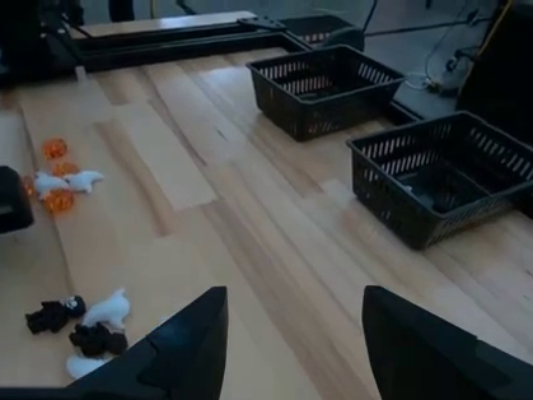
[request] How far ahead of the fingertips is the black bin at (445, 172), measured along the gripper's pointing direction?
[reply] about 0.323 m
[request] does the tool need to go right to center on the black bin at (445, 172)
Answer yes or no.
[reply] yes
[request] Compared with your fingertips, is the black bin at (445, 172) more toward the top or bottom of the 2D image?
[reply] top
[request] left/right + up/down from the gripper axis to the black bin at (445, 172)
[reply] right 0.183 m / down 0.038 m
